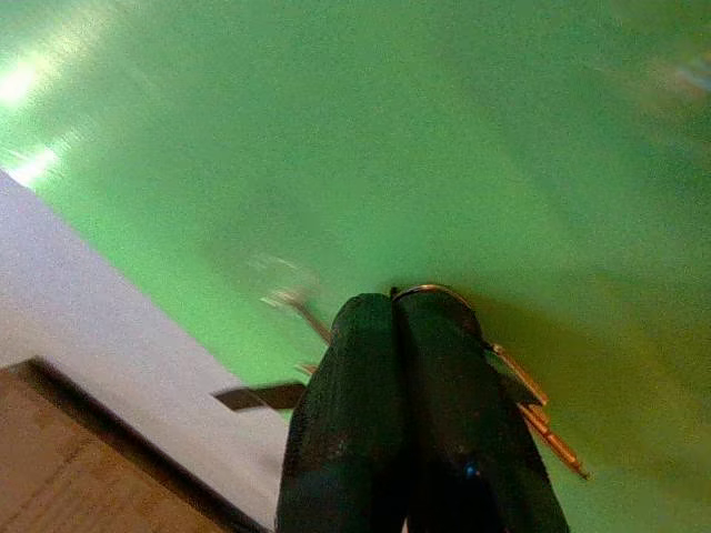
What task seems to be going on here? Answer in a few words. Gripping a small bunch of thin items
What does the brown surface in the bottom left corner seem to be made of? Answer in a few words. Wood
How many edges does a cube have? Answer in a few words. Twelve edges
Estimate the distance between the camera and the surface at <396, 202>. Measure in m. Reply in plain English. The surface at <396, 202> lies at roughly 0.088 m from the camera.
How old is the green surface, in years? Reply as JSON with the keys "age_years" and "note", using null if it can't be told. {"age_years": null, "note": "The age of the green surface can't be told from the photo."}
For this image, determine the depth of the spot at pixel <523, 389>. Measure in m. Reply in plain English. The z-distance from the camera to the spot at pixel <523, 389> is 0.099 m.
